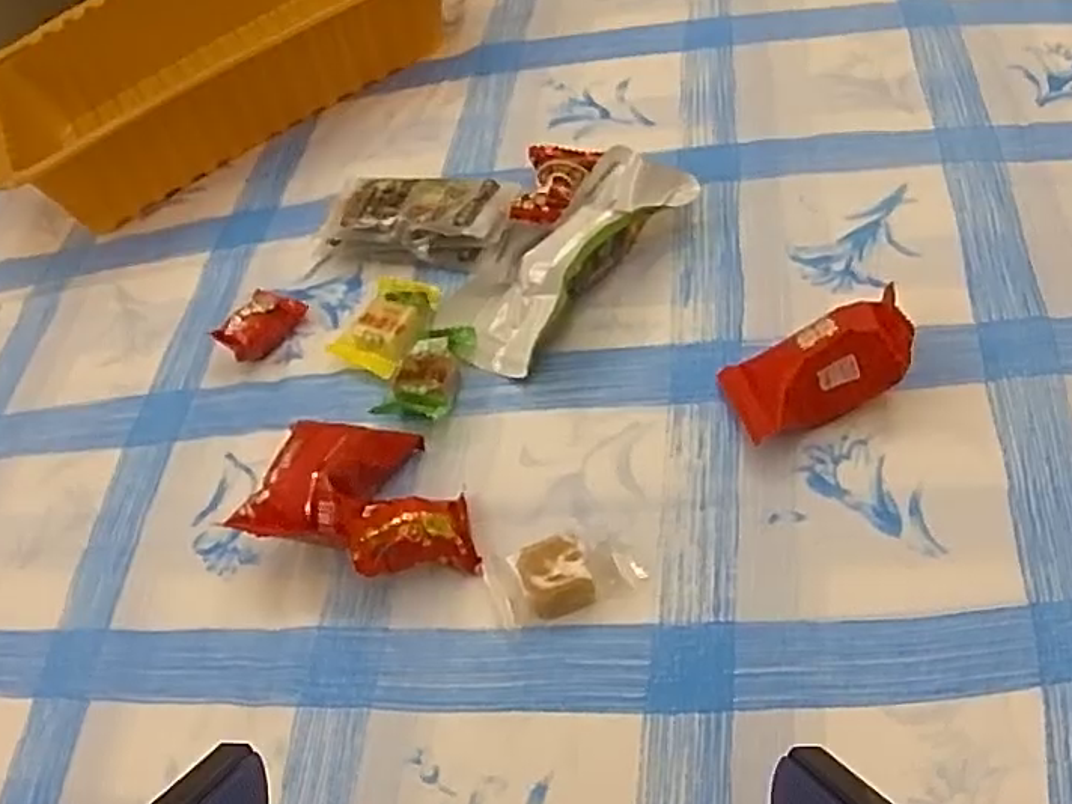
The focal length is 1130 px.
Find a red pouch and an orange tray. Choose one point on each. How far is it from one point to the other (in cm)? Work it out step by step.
Red pouch: at (852, 356), depth: about 34.7 cm
Orange tray: at (259, 48), depth: about 51.2 cm
Difference in the image plane: about 29.2 cm
Depth difference = 51.2 - 34.7 = 16.5 cm
Distance = sqrt(difference in the image plane^2 + depth difference^2) = sqrt(29.2^2 + 16.5^2) = 33.5 cm
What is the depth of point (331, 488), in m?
0.364
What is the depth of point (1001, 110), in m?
0.443
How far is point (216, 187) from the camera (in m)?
0.558
